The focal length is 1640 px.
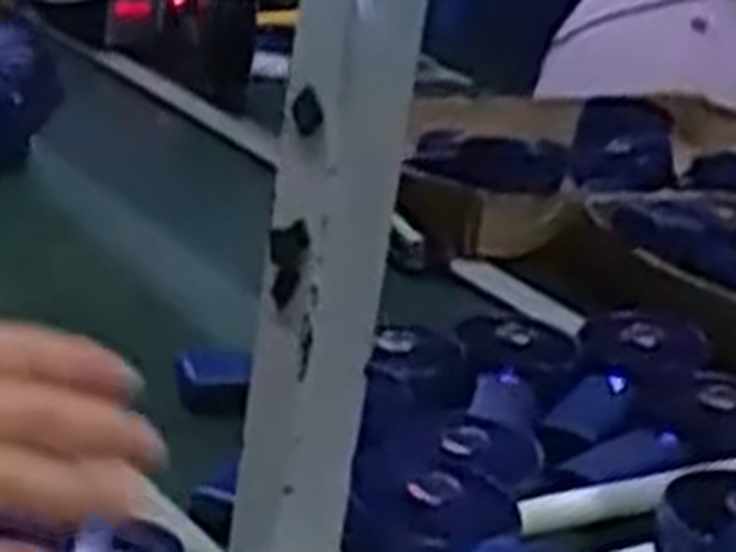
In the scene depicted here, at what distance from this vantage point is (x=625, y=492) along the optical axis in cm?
97.2

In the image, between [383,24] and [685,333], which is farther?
[685,333]

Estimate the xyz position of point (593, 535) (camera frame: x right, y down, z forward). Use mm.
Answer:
(127, 148, 948)

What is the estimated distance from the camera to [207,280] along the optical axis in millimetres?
1577

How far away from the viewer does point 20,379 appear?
0.514 metres

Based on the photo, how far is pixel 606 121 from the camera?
171.4 cm

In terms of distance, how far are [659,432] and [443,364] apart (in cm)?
14.8

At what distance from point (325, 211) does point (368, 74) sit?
0.211 feet

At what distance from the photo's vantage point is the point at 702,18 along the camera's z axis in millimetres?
2653

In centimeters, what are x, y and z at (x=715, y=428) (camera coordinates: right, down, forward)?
(22.8, 10.2, 111.8)

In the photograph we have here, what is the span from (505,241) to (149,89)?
2.220 ft

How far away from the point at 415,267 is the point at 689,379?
34.3 cm

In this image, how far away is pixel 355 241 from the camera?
0.712m

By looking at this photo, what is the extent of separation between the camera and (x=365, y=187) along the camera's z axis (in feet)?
2.309

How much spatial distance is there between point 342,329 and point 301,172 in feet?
0.235

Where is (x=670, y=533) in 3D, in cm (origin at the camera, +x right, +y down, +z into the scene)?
(16.0, 13.8, 89.5)

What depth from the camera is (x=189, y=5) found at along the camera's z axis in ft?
6.691

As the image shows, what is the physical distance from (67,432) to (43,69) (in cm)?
53.7

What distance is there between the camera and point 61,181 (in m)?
1.588
